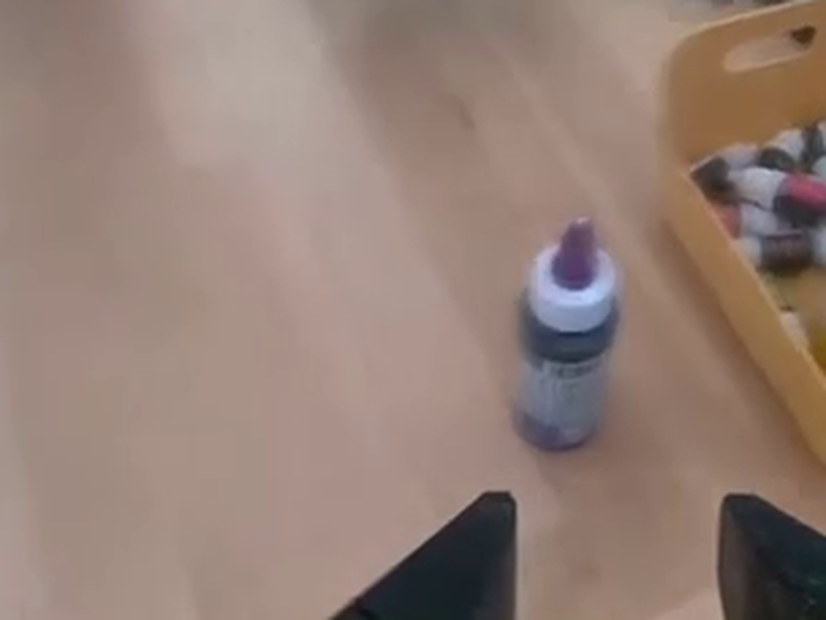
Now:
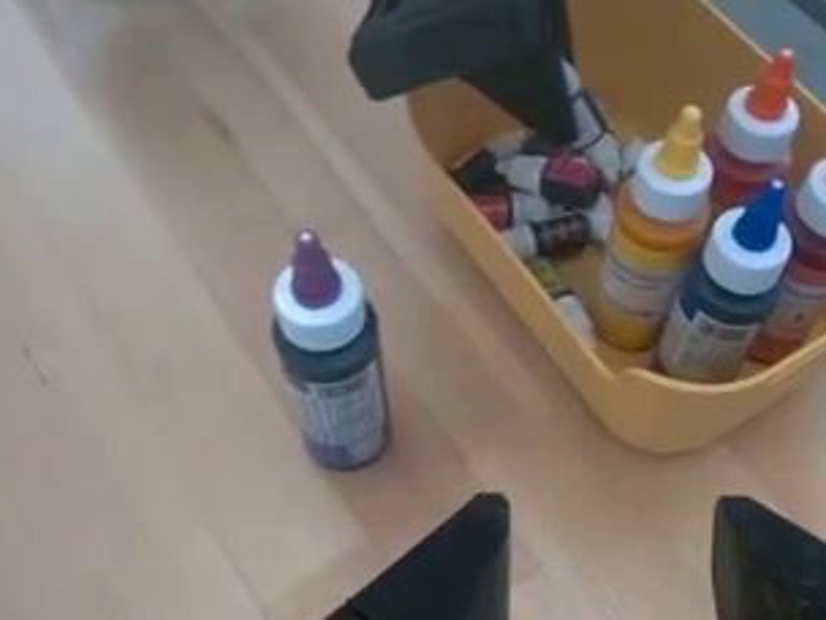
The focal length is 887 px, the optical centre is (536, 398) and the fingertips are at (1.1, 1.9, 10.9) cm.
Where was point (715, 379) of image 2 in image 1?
out of view
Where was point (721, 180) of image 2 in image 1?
out of view
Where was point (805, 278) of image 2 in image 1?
out of view
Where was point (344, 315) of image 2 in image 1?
[595, 300]
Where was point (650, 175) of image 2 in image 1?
out of view
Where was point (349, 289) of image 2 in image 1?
[603, 276]
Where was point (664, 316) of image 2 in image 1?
out of view
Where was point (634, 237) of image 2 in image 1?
out of view
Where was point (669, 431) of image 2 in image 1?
out of view
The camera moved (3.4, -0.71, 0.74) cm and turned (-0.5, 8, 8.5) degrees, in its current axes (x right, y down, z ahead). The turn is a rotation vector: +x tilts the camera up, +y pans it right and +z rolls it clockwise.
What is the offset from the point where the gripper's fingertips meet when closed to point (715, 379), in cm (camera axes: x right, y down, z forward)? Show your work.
Same point in image 1: out of view, so can't triangulate
Depth ≈ 34.8 cm
Right of the camera = (x - centre x) * depth / focal length = (715 - 536) * 34.8 / 887 = 7.0 cm
Down from the camera = (y - centre y) * depth / focal length = (379 - 398) * 34.8 / 887 = -0.7 cm
Offset = (right, down, depth) - fingertips = (7.0, -0.7, 34.8) - (1.1, 1.9, 10.9) = (5.9, -2.6, 23.9) cm
Between the fingers? no
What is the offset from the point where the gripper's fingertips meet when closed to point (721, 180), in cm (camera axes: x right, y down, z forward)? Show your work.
Same point in image 1: out of view, so can't triangulate
Depth ≈ 34.6 cm
Right of the camera = (x - centre x) * depth / focal length = (721 - 536) * 34.6 / 887 = 7.2 cm
Down from the camera = (y - centre y) * depth / focal length = (180 - 398) * 34.6 / 887 = -8.5 cm
Offset = (right, down, depth) - fingertips = (7.2, -8.5, 34.6) - (1.1, 1.9, 10.9) = (6.1, -10.4, 23.7) cm
Between the fingers? no
